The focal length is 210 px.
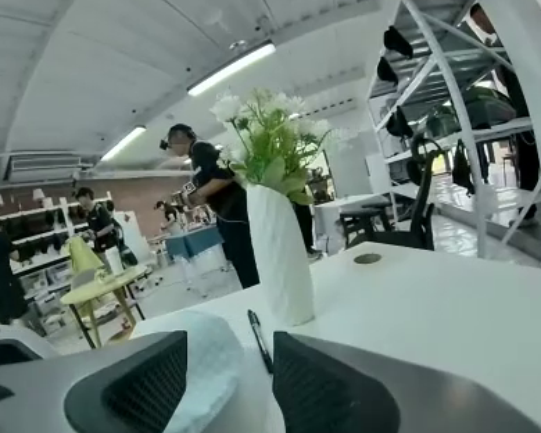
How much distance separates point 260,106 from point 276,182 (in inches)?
3.97

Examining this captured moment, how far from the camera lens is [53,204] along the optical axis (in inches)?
98.10

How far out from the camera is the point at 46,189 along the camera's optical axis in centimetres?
254.3

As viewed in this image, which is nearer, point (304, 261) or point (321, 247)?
point (304, 261)

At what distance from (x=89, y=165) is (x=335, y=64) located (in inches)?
198.15

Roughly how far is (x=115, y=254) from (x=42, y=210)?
9.425ft

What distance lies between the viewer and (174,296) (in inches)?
98.27

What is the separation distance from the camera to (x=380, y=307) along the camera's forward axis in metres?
0.27

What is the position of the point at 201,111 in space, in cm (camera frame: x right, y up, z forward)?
(-121.7, 198.5, 358.2)

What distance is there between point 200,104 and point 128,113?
1.24 metres

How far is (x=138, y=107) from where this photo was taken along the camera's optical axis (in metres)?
2.64

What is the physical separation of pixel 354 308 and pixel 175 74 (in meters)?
3.17

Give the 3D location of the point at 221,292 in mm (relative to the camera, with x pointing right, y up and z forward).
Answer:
(-587, -933, 2425)

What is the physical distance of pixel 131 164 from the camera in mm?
4178

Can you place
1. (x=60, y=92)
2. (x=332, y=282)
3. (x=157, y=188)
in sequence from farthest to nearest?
(x=157, y=188) > (x=60, y=92) > (x=332, y=282)

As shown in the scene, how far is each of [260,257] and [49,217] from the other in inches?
160.59

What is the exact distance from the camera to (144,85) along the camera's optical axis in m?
2.26

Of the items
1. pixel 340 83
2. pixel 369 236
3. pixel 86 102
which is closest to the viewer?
pixel 369 236

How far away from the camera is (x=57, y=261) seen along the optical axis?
7.410 ft

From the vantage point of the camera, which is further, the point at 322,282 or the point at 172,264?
the point at 172,264

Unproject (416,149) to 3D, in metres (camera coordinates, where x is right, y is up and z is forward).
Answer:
(0.888, 0.406, 1.163)

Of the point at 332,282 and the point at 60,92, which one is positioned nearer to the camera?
the point at 332,282

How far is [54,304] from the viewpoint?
1.96 metres
